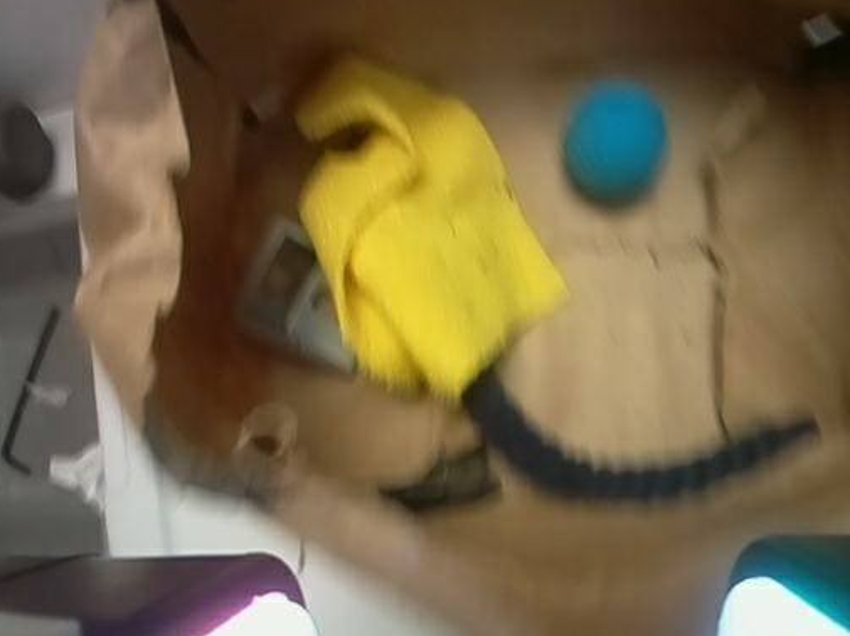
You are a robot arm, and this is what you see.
**What's the distance from my viewpoint to the crumpled yellow cloth seen at (418, 236), in centimeters? Return JSON.**
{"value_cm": 21.3}

**How wide must the gripper open to fit around the blue ball seen at (615, 138), in centimeters? Return JSON.**
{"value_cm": 4.3}

**How distant is the crumpled yellow cloth seen at (418, 236) from the blue ball seen at (615, 138), in centimeters? Return JSON.**
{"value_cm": 8.9}

